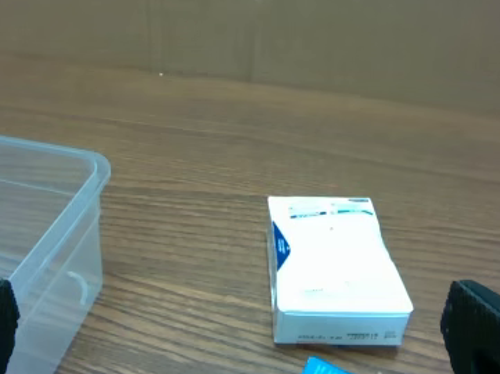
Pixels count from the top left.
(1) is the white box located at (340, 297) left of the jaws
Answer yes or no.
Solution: No
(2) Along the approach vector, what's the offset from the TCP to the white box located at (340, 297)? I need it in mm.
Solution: 134mm
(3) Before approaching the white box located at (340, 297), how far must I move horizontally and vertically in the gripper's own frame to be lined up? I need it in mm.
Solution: Right: 69mm / down: 125mm
